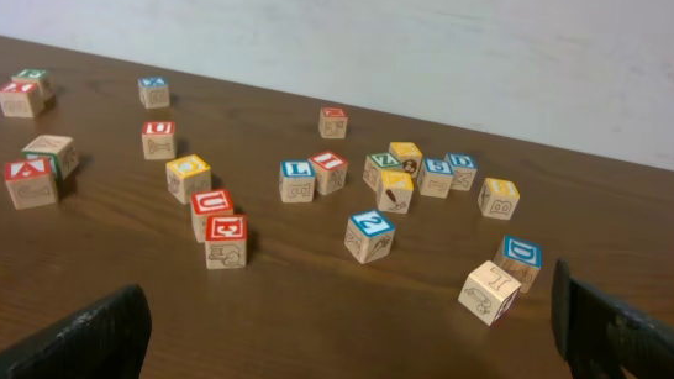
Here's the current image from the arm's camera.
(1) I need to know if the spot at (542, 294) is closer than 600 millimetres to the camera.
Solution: yes
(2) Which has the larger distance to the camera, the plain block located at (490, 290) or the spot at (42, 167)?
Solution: the spot at (42, 167)
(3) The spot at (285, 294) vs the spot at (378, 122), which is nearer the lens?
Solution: the spot at (285, 294)
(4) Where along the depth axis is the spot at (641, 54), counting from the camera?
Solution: around 505 millimetres
